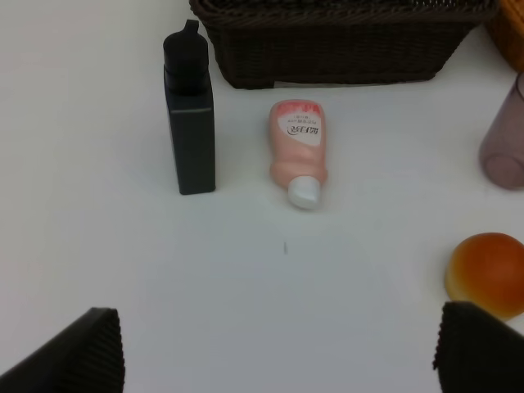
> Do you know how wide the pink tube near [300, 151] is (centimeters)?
4.8 cm
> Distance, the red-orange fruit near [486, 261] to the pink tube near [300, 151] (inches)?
6.9 in
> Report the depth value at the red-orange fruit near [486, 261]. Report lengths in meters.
0.366 m
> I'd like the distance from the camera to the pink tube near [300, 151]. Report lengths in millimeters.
445 mm
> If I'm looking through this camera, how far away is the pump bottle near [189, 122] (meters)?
0.374 m
